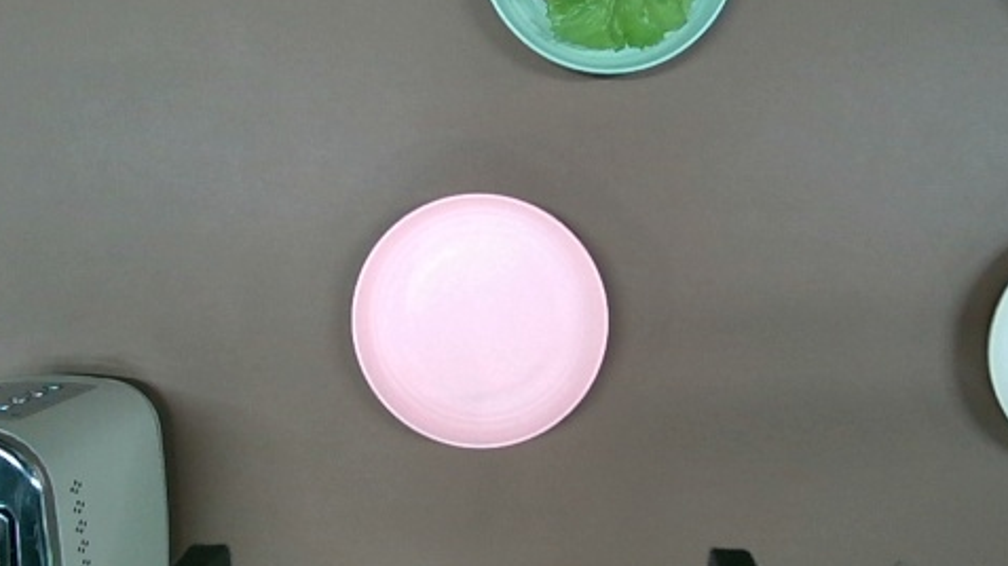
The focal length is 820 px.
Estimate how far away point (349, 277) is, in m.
0.639
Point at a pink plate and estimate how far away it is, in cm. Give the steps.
Location: (478, 296)
Edge pixels: (353, 321), (607, 321)
Apparent size = 607 - 353 = 254 px
Physical size ≈ 19.5 cm
Depth = focal length · physical size / apparent size = 820 · 19.5 / 254 = 63.0 cm
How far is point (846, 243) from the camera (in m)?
0.641
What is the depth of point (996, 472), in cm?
66.0
